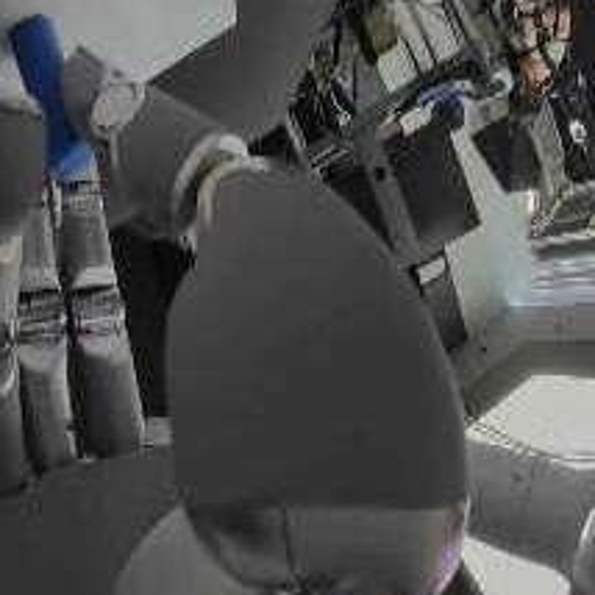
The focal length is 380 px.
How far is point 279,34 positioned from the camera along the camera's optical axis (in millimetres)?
255

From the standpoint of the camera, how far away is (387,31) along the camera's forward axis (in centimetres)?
115.5

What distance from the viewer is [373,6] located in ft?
3.68

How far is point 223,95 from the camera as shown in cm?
30.7

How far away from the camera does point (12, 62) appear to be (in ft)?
0.31

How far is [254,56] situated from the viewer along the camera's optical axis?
0.27 m

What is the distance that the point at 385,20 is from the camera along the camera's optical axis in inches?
45.04

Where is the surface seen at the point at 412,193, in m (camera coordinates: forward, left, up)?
(1.188, -0.373, 0.246)

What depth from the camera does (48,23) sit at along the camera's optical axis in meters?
0.09

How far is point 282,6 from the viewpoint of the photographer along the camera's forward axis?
216 millimetres
